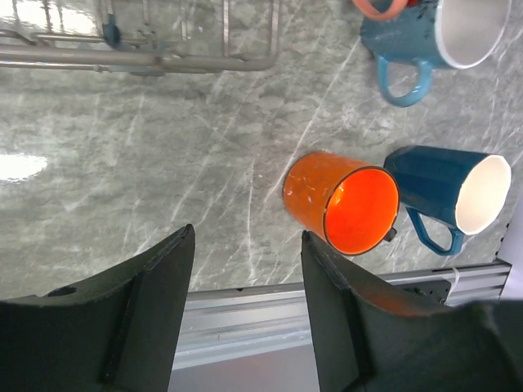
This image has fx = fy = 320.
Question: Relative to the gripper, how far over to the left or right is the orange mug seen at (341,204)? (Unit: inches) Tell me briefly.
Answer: Should be 3.8 inches right.

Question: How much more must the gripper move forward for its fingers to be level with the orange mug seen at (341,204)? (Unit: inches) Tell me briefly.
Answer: The orange mug seen at (341,204) is 5.6 inches ahead.

